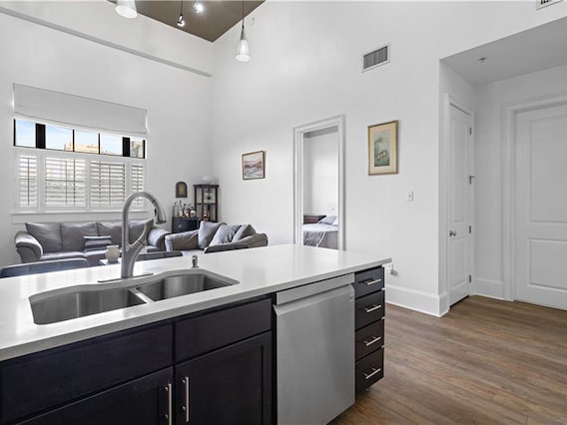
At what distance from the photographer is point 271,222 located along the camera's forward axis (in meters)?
5.53

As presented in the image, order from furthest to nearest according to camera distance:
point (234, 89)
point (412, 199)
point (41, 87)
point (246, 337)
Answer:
point (234, 89)
point (41, 87)
point (412, 199)
point (246, 337)

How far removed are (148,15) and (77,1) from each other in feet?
3.87

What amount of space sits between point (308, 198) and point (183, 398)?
7657 mm

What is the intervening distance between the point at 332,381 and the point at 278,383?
1.27ft

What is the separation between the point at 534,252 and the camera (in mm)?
3757

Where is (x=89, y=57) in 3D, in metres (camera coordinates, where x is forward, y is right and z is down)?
(5.37, -3.50, -2.79)

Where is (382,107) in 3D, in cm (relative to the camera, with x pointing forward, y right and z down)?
(387, 122, -131)

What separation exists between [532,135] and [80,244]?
6592 millimetres

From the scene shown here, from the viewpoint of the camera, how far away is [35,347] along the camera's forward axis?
77cm

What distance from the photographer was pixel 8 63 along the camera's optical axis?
4.66 metres

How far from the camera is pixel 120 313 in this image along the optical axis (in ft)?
3.20

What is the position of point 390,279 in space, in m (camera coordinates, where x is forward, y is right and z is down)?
(3.85, 1.31, 0.83)

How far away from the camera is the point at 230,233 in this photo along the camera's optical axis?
493 centimetres

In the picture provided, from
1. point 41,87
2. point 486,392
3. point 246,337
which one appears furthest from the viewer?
point 41,87

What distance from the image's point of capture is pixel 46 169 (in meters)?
5.05

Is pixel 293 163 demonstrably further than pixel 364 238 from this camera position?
Yes

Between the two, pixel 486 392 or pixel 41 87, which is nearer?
pixel 486 392

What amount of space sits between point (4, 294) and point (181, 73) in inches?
255

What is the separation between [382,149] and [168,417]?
3.58 metres

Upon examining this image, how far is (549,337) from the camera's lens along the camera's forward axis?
2852 millimetres

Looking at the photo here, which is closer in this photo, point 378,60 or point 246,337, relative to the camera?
point 246,337

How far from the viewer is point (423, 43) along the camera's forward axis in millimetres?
3485
